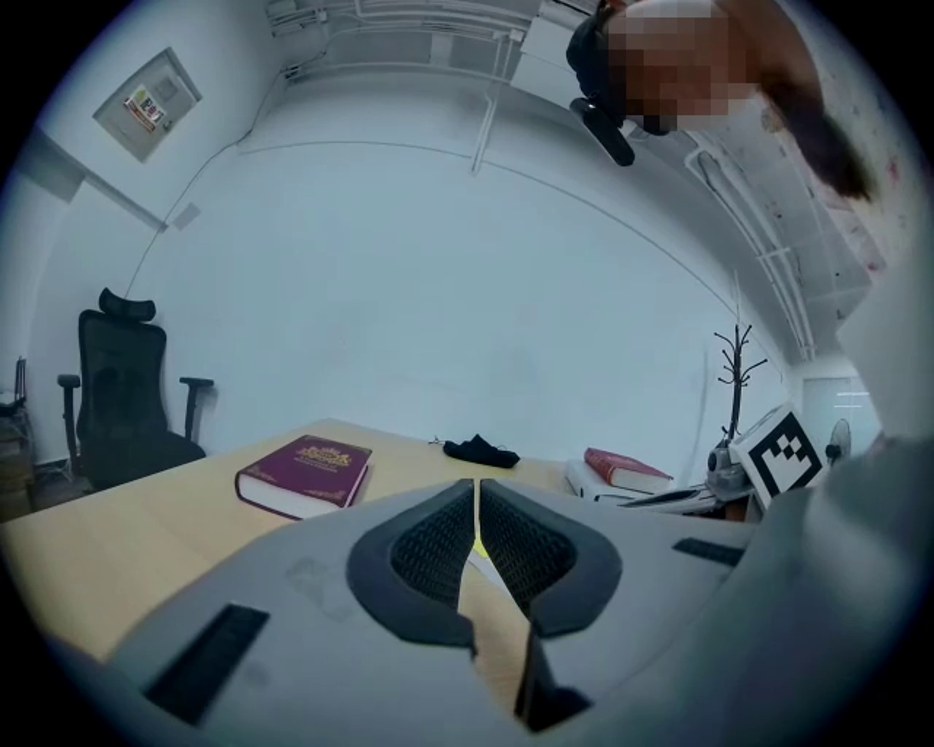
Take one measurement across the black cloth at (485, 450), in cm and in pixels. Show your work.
Real size ≈ 25.5 cm
Endpoints: (446, 443), (519, 457)
Size in the image = √((519 - 446)² + (457 - 443)²) = 74 px
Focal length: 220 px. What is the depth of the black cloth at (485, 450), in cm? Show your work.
Distance = focal length × real size / size in the image = 220 × 25.5 / 74 = 75.8 cm
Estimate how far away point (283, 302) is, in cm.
70.5
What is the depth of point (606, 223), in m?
0.982
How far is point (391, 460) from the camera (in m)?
0.523
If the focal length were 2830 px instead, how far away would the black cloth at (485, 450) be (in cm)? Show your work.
Distance = focal length × real size / size in the image = 2830 × 25.5 / 74 = 975.2 cm
